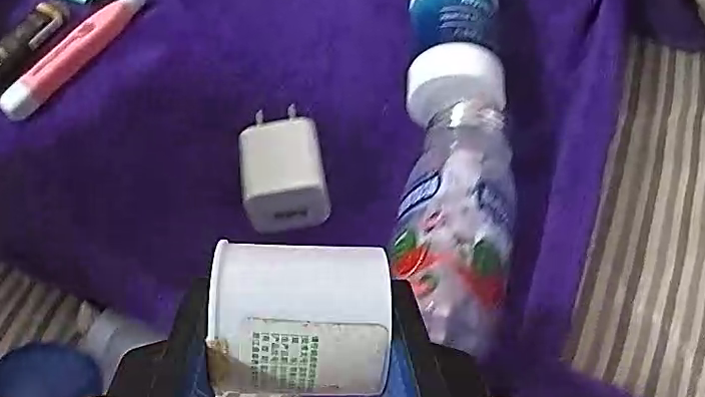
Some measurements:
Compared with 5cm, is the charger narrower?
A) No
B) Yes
B
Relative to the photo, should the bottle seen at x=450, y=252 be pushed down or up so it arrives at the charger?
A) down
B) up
B
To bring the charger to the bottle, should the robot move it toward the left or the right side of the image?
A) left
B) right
B
